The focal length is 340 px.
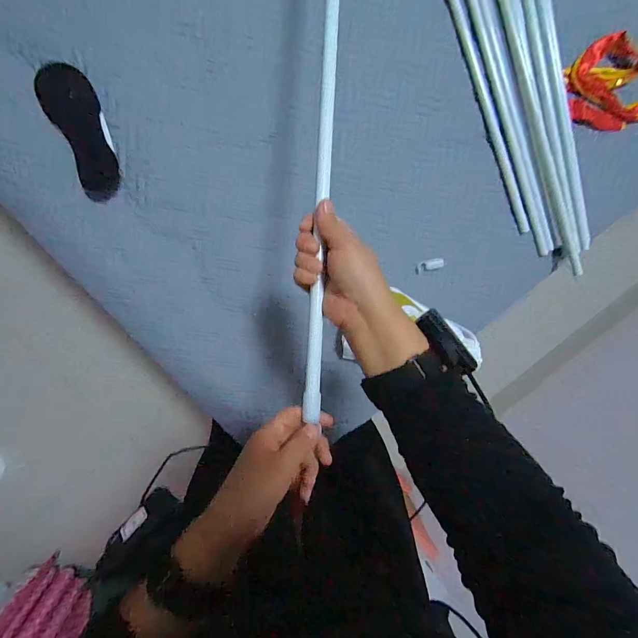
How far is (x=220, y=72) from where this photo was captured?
1.861 feet

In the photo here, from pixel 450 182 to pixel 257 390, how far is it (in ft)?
1.747

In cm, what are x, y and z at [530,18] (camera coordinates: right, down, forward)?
(36.0, -51.0, 57.8)

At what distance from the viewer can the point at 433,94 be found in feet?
1.963

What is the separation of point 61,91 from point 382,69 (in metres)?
0.512

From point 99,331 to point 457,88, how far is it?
4.161ft

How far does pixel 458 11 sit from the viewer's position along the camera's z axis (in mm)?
567

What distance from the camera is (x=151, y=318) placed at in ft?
1.971

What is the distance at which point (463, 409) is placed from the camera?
32.2 centimetres

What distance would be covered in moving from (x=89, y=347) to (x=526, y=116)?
4.580 feet

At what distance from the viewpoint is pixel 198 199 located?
583 mm

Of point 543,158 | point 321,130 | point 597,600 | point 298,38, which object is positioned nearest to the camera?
point 597,600

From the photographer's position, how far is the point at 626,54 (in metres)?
0.606

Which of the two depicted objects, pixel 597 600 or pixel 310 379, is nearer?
pixel 597 600

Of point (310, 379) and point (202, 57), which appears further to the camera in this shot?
point (202, 57)

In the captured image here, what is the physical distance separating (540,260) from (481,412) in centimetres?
49.2

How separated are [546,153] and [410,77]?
11.11 inches

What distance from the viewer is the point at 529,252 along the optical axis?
25.93 inches

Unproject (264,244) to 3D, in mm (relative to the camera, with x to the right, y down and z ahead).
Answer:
(-97, -133, 610)

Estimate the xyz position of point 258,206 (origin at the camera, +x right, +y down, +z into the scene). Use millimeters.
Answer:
(-106, -197, 595)

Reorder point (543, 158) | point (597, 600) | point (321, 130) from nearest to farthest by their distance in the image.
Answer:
point (597, 600) → point (321, 130) → point (543, 158)

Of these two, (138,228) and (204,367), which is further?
(204,367)

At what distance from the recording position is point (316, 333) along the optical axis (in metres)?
0.342
